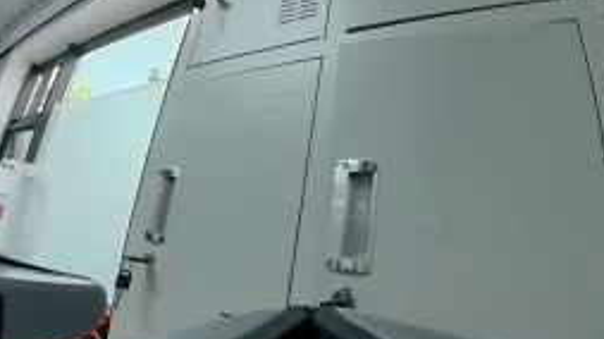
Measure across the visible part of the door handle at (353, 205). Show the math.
Actual span ≈ 10.8 cm
Opposite edges: (349, 274), (356, 159)
Apparent span = √((356 − 349)² + (274 − 159)²) = 115 px
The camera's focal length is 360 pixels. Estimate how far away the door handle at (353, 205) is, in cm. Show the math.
Distance from the camera = focal length × actual span / apparent span = 360 × 10.8 / 115 = 33.8 cm
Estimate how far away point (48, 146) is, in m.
2.355
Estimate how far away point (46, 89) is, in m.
2.804
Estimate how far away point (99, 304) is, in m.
0.132
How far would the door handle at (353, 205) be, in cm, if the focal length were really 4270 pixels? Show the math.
Distance from the camera = focal length × actual span / apparent span = 4270 × 10.8 / 115 = 401.0 cm
